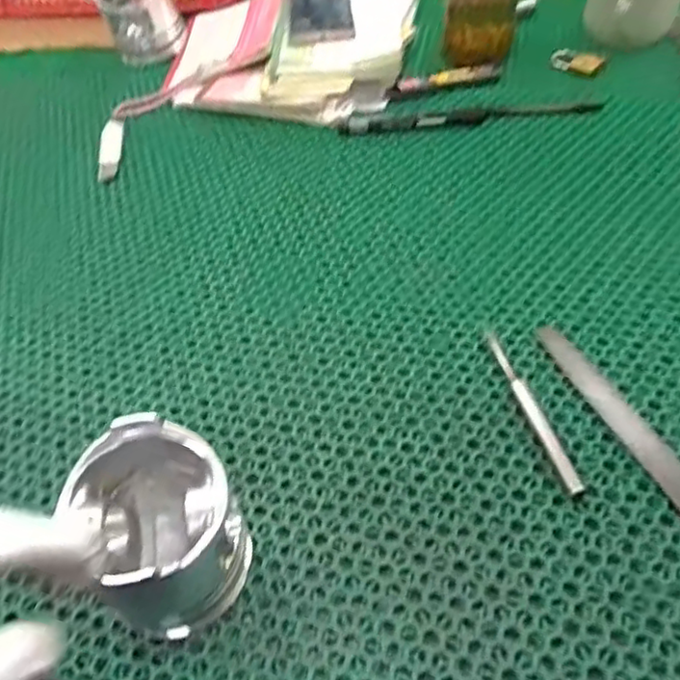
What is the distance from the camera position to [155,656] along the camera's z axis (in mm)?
341

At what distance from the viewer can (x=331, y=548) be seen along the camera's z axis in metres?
0.376

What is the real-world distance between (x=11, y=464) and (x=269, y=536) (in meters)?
0.194

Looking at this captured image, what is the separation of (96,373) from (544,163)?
443 millimetres

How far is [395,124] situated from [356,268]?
8.33 inches

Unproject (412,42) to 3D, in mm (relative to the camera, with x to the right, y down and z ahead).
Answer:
(87, -359, 785)

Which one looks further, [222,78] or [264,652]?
[222,78]

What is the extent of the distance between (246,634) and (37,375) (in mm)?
258

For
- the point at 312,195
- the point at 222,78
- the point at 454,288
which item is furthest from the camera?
the point at 222,78

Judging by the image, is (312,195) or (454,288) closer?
(454,288)

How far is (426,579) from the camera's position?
36.1cm

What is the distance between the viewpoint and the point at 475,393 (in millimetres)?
440

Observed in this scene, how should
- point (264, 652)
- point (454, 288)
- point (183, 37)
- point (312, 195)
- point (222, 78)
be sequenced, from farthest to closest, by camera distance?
point (183, 37)
point (222, 78)
point (312, 195)
point (454, 288)
point (264, 652)

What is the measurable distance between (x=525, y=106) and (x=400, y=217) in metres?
0.216

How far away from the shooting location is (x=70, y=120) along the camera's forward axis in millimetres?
859

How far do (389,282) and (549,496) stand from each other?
0.212 meters

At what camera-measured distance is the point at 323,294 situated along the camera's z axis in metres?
0.516

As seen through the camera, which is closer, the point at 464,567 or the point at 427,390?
the point at 464,567

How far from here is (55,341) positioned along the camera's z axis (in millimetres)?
491

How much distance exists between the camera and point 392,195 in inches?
23.42

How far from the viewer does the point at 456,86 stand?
0.702 m

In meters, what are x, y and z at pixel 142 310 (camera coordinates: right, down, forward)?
(-0.163, -0.024, 0.513)

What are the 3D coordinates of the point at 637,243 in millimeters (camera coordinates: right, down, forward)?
(241, -78, 532)
